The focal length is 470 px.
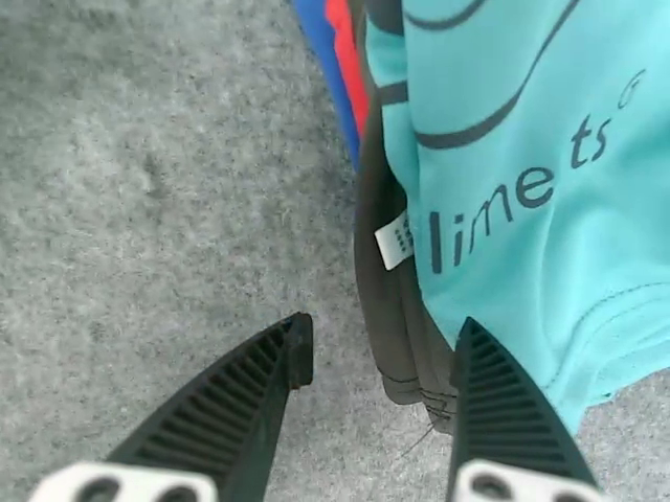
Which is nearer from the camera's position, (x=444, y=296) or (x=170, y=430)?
(x=170, y=430)

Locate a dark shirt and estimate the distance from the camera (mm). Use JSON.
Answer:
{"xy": [383, 273], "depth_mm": 142}

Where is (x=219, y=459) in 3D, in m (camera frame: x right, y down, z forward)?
(-0.022, 0.037, 0.083)

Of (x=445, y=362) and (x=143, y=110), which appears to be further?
(x=143, y=110)

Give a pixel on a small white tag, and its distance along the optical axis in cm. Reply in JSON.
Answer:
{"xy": [392, 241], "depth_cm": 13.8}

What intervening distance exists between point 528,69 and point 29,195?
178mm

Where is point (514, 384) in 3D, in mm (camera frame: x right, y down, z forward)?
(36, 28, 100)

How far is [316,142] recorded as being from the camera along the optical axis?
18.8cm

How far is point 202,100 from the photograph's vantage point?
0.18 meters

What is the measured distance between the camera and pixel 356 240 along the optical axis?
141mm

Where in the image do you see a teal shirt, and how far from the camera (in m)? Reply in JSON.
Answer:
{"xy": [522, 157], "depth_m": 0.126}

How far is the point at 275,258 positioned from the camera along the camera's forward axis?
19.5 centimetres

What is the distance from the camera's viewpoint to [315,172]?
19.0 centimetres

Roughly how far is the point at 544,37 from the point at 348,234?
0.11m

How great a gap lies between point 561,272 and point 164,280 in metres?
0.15

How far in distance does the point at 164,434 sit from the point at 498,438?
0.06 meters

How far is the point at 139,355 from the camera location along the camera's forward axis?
0.20 m

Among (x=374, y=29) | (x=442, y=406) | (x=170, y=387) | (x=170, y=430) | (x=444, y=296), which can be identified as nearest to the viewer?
(x=170, y=430)

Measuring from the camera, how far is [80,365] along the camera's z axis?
7.70 inches

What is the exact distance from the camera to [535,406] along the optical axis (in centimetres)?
9.4
